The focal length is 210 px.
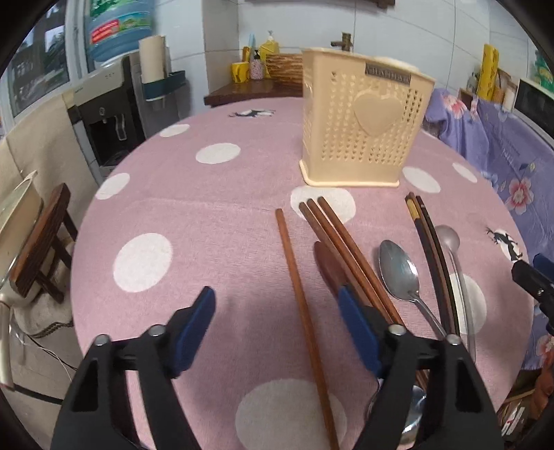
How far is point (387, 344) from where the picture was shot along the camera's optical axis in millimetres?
66

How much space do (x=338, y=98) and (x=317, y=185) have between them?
0.105 metres

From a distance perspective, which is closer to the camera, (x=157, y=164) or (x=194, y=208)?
(x=194, y=208)

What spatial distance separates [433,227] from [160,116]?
34.52 inches

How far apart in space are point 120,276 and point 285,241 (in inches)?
6.41

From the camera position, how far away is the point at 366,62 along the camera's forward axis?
0.130m

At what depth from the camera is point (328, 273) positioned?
159 millimetres

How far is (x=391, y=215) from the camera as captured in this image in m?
0.211

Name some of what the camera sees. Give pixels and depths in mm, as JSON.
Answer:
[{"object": "table", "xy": [215, 215], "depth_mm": 211}]

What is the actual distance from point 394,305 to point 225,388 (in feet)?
0.457

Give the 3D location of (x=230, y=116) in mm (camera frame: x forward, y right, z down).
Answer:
(424, -106, -263)

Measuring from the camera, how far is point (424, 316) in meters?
0.134

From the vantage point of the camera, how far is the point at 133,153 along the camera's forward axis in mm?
332

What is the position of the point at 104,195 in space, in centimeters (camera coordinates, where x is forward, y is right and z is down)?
(24.5, -26.8, -5.7)

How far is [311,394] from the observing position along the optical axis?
0.105 m

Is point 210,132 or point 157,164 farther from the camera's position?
point 210,132

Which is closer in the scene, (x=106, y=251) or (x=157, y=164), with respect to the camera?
(x=106, y=251)

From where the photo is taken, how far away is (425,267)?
0.165 meters
